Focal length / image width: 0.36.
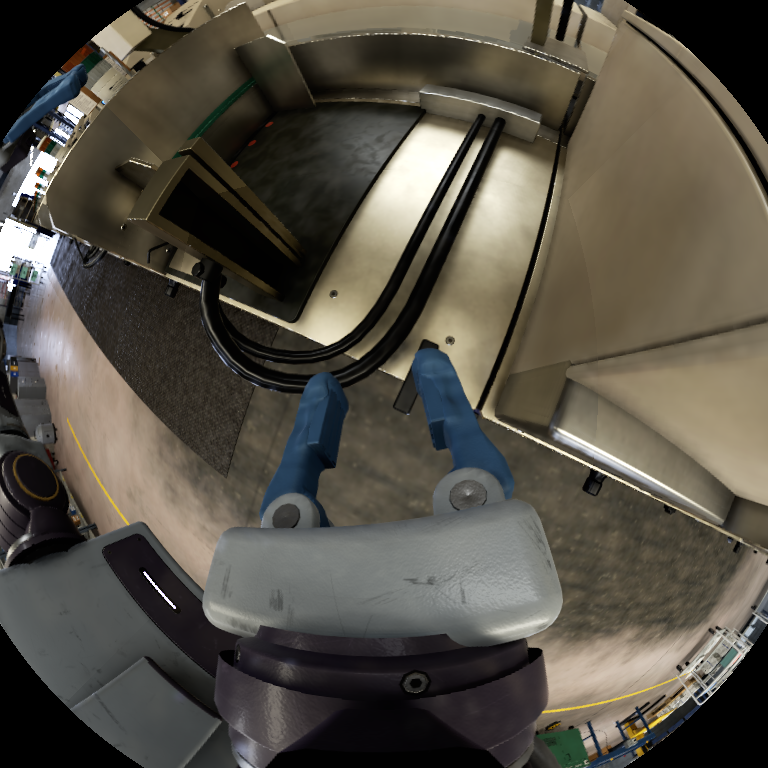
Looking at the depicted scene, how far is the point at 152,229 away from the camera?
16.4 cm

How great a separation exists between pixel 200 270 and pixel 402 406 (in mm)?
304

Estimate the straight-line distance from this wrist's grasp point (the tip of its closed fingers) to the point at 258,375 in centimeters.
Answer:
21.9

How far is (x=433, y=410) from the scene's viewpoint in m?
0.09

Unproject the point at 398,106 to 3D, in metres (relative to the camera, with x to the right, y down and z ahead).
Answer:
(0.033, -0.627, 0.387)

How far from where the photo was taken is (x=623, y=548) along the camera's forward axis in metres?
0.99

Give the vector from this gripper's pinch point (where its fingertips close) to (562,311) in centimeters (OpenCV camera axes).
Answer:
(18.1, -7.2, 10.3)

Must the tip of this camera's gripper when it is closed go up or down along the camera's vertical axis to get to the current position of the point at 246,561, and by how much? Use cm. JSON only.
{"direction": "down", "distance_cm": 3.8}

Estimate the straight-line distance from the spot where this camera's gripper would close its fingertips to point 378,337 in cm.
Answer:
27.4

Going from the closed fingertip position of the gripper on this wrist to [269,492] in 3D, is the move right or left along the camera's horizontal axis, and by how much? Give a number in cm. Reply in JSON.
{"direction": "left", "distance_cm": 3.5}

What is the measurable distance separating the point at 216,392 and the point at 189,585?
1.50m

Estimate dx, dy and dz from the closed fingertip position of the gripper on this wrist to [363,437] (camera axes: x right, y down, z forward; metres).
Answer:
(-0.094, 0.253, 1.145)

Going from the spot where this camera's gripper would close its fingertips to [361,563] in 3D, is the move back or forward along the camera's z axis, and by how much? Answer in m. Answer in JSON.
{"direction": "back", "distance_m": 0.083}

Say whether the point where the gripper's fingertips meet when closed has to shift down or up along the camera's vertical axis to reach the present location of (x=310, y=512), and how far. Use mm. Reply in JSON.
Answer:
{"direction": "down", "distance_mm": 36}

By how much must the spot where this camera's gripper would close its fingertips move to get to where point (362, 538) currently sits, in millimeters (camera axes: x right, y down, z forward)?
(-1, 29, -78)

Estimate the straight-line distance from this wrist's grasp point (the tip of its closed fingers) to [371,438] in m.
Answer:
1.17

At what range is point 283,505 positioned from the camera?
2.78 inches

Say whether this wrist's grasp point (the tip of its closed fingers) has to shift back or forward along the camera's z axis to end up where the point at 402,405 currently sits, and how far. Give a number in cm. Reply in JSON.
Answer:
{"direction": "forward", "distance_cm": 24.1}

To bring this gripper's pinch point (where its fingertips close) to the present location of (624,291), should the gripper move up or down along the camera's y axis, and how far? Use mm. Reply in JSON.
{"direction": "up", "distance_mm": 59}

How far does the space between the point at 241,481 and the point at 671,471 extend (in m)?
1.72
